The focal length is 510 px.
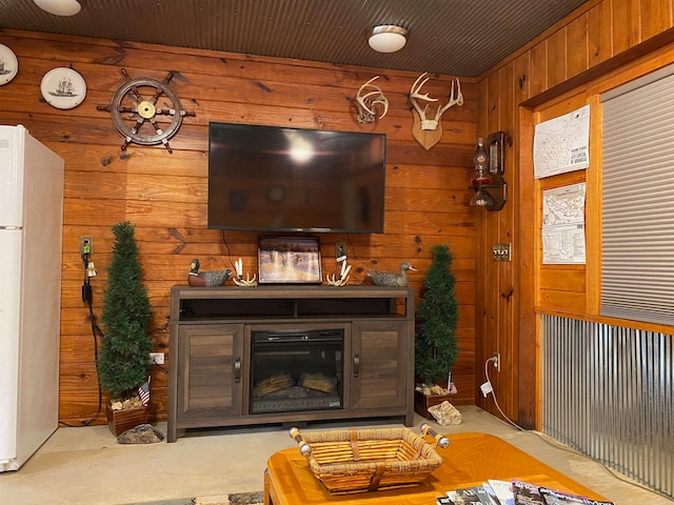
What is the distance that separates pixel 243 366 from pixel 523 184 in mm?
2108

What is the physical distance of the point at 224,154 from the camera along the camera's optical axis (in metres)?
3.22

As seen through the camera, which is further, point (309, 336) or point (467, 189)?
point (467, 189)

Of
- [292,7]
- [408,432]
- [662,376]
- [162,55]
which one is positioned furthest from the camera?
[162,55]

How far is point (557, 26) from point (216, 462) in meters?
3.08

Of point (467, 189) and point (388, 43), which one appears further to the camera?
point (467, 189)

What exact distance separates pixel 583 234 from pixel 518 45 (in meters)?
1.32

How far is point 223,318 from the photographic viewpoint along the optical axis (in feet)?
10.2

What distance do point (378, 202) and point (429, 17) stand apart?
118cm

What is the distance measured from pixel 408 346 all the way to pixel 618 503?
140cm

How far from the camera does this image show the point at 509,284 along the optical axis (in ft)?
11.2

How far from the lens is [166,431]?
304 cm

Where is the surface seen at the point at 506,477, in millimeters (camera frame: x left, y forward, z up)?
(-534, 1606, -710)

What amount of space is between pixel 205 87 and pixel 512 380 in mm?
2839

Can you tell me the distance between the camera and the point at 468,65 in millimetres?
3639

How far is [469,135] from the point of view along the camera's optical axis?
3.89 meters

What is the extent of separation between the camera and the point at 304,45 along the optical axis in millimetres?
3346

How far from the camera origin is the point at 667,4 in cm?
225

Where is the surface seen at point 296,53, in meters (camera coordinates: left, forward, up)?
(0.28, 3.47, 1.36)

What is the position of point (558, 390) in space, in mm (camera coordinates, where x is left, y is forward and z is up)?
(-1330, 3053, -831)

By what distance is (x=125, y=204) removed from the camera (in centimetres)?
332

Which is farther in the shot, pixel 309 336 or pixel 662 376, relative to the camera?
pixel 309 336

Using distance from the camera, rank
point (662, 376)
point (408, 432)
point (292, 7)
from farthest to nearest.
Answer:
1. point (292, 7)
2. point (662, 376)
3. point (408, 432)
